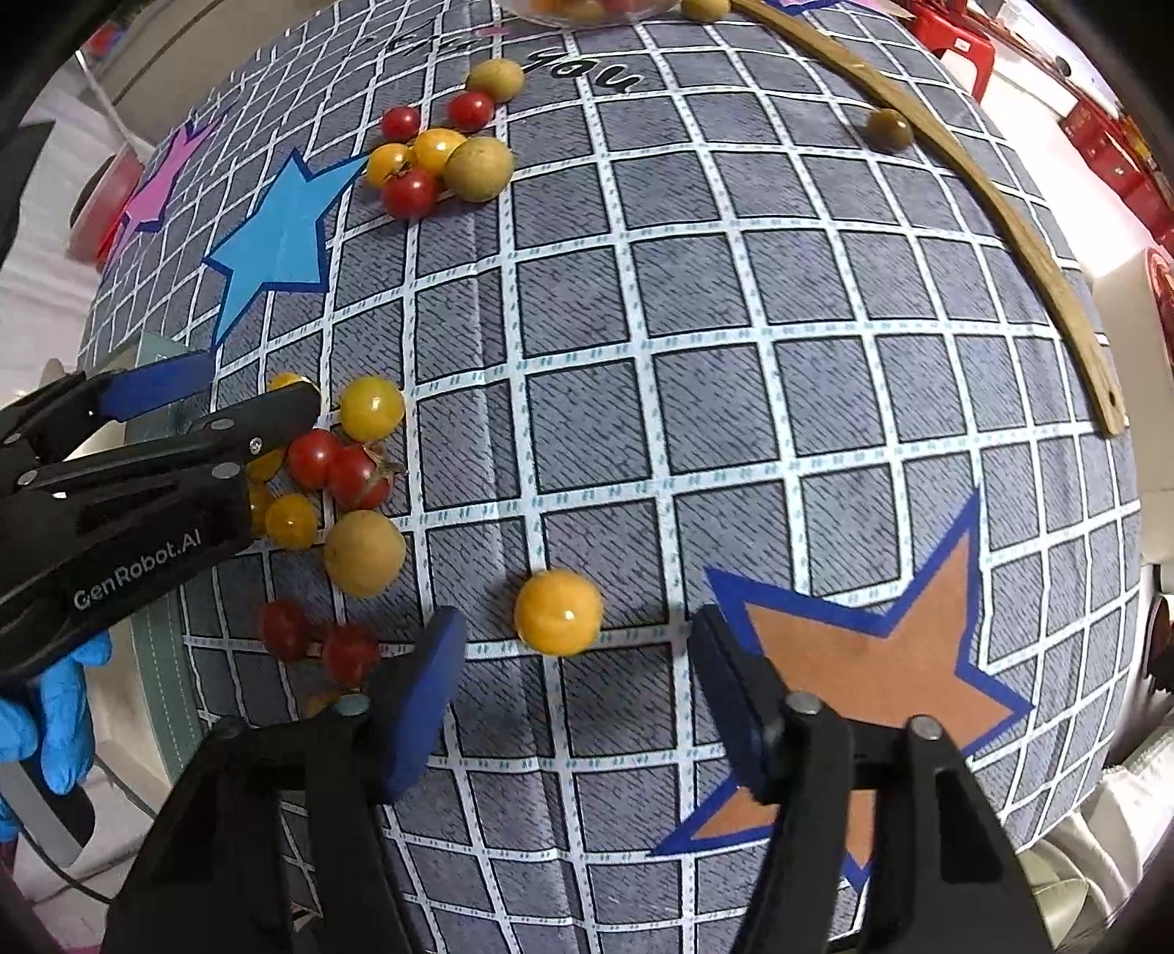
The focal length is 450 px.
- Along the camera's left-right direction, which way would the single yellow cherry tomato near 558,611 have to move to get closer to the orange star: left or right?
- Right.
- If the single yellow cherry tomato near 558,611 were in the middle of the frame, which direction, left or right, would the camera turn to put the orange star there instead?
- Right.
